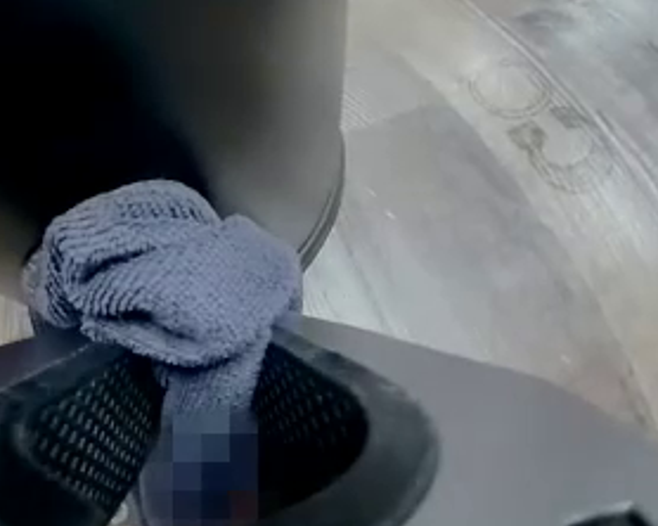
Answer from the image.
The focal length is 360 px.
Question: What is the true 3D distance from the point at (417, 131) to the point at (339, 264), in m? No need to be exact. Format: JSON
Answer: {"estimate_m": 0.09}

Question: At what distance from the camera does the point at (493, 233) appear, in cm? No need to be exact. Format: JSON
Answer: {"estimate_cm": 19}

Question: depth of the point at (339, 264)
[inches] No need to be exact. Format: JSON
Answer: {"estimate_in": 7}

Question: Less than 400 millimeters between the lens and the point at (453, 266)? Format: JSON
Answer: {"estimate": true}

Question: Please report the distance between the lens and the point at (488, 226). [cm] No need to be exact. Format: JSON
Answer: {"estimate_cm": 19}

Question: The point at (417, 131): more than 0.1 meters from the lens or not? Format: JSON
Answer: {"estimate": true}

